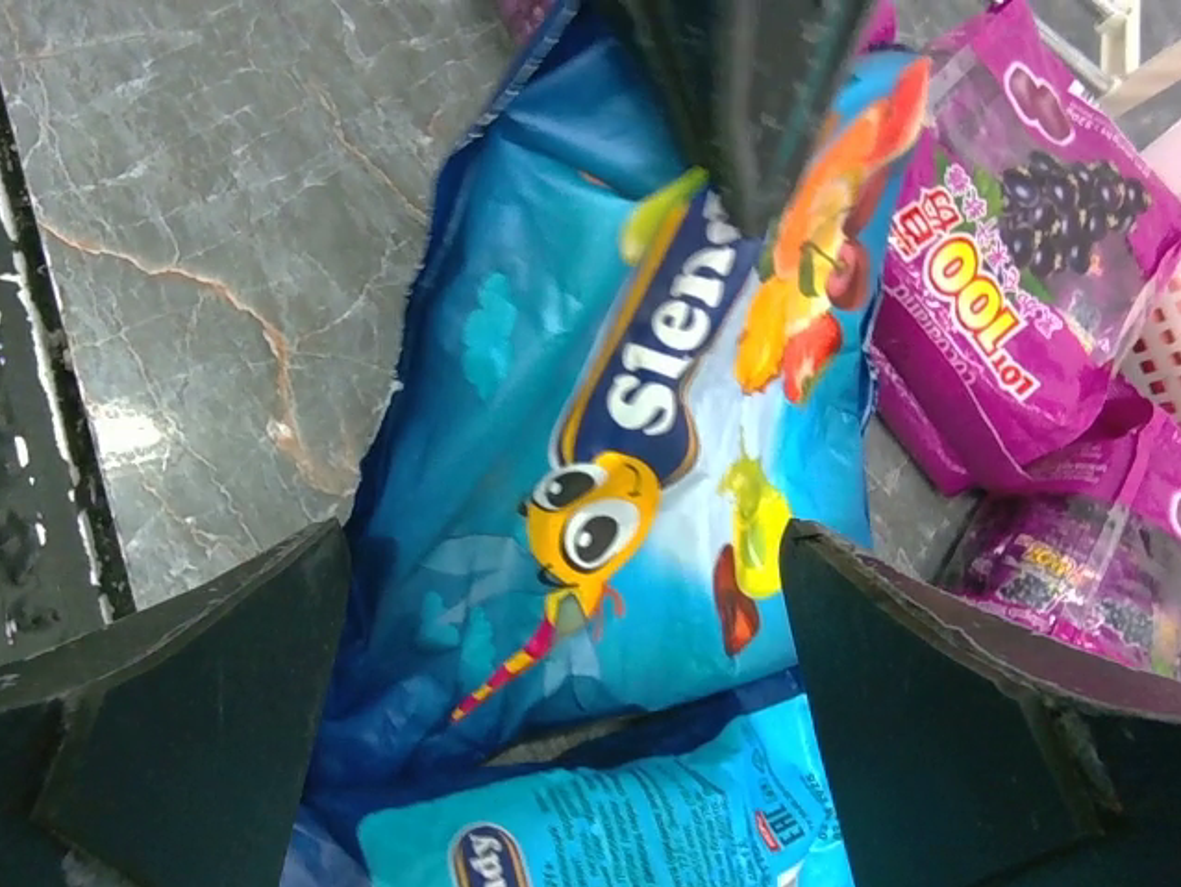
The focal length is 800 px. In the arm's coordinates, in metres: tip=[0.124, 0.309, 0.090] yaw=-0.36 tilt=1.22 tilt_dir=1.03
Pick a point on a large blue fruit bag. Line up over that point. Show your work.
Large blue fruit bag: pixel (630, 408)
Spot straight below the gripper: (539, 545)
Error right in the image ≈ 0.009 m
Error up in the image ≈ 0.022 m
Image right, in the arm's axes = (cos(yaw), sin(yaw)) = (cos(-0.36), sin(-0.36)) = (0.936, -0.352)
Image up, in the arm's axes = (-sin(yaw), cos(yaw)) = (0.352, 0.936)
Move = error right · image right + error up · image up = 0.009 · (0.936, -0.352) + 0.022 · (0.352, 0.936) = (0.016, 0.017) m
Target = tip + move = (0.124, 0.309) + (0.016, 0.017) = (0.140, 0.326) m
Distance to move = √(0.016² + 0.017²) = 0.023 m
Lined up to begin with (within 0.02 m)? 0.023 ≥ 0.02, so no
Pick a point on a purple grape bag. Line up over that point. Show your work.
Purple grape bag: pixel (1044, 230)
Spot straight below the gripper: (539, 545)
Error right in the image ≈ 0.200 m
Error up in the image ≈ 0.129 m
Image right, in the arm's axes = (cos(yaw), sin(yaw)) = (cos(-0.36), sin(-0.36)) = (0.936, -0.352)
Image up, in the arm's axes = (-sin(yaw), cos(yaw)) = (0.352, 0.936)
Move = error right · image right + error up · image up = 0.200 · (0.936, -0.352) + 0.129 · (0.352, 0.936) = (0.233, 0.050) m
Target = tip + move = (0.124, 0.309) + (0.233, 0.050) = (0.357, 0.359) m
Distance to move = √(0.233² + 0.050²) = 0.238 m
Lined up to begin with (within 0.02 m)? 0.238 ≥ 0.02, so no
